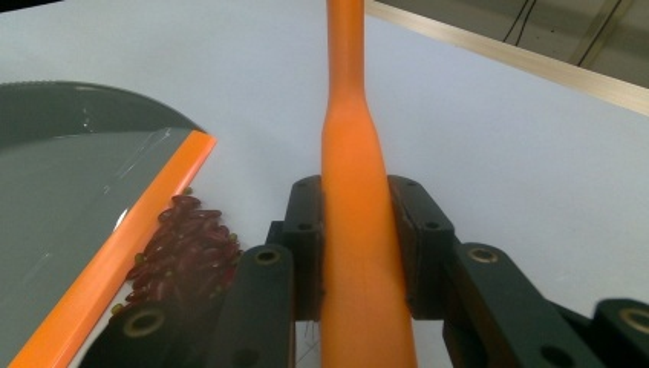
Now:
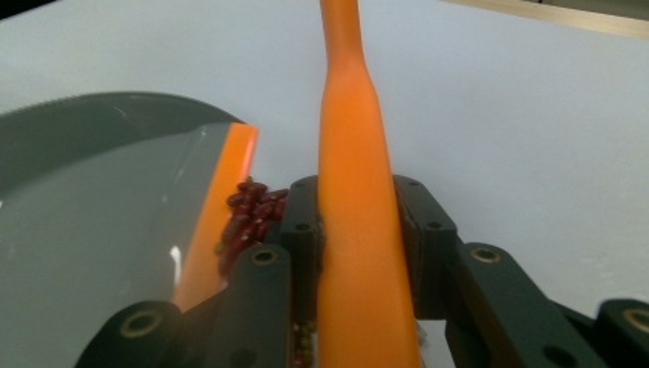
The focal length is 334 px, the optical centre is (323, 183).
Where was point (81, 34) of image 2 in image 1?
[101, 26]
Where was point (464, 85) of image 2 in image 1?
[438, 132]
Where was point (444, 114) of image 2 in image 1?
[406, 158]
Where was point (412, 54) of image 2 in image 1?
[398, 92]
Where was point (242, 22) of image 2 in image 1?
[249, 36]
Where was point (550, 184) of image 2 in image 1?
hidden
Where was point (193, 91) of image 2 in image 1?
[178, 96]
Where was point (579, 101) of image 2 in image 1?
[550, 169]
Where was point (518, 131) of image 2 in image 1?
[475, 188]
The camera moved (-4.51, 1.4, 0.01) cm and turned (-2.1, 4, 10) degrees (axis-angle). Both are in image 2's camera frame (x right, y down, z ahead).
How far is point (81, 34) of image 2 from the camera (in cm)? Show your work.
In image 1: (101, 26)
Lens distortion: small
Corrected for the turn = (101, 26) rotated by (2.1, -4, -10) degrees = (34, 48)
Shift in x = 34 - 81 = -47 px
Pixels from centre = 34 - 323 = -289 px
Depth = (focal length × move right - pixels from centre × move ahead) / shift = (334 × (-4.51) - (-289) × 0.01) / (-47) = (-1506.34 - (-2.89)) / (-47) = -1503.45 / (-47) = 32.0 cm
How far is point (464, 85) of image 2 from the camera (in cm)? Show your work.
In image 1: (438, 132)
Lens distortion: small
Corrected for the turn = (438, 132) rotated by (2.1, -4, -10) degrees = (402, 104)
Shift in x = 402 - 464 = -62 px
Pixels from centre = 402 - 323 = 79 px
Depth = (focal length × move right - pixels from centre × move ahead) / shift = (334 × (-4.51) - 79 × 0.01) / (-62) = (-1506.34 - 0.79) / (-62) = -1507.13 / (-62) = 24.3 cm
